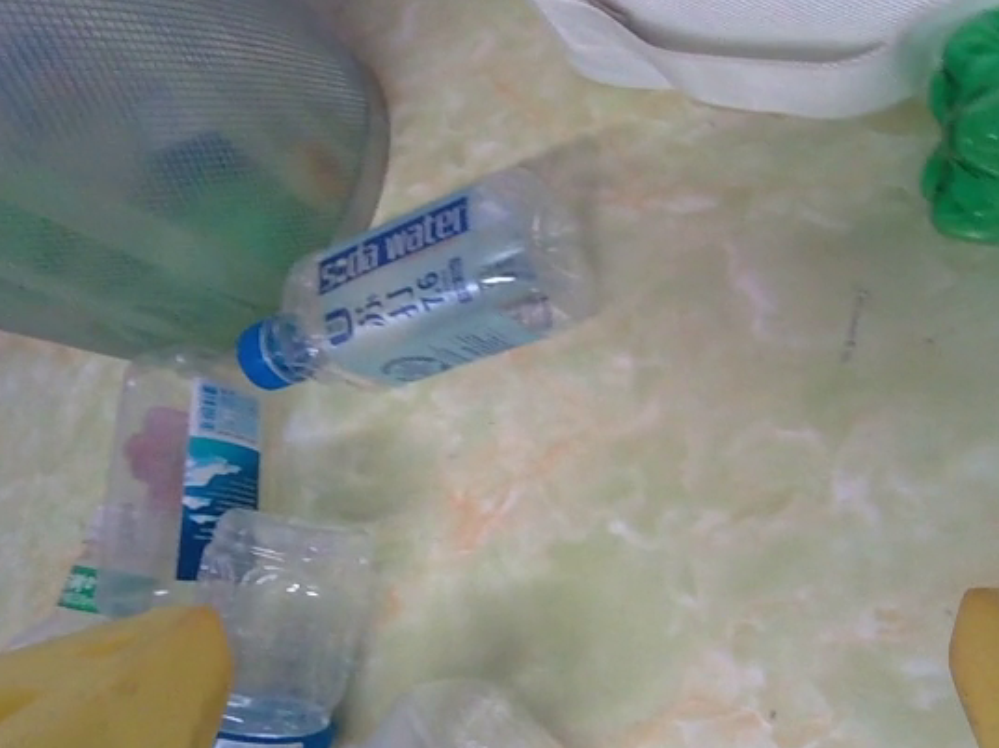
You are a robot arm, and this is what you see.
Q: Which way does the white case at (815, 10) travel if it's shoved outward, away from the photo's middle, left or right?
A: right
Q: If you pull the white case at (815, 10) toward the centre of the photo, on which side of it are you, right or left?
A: left
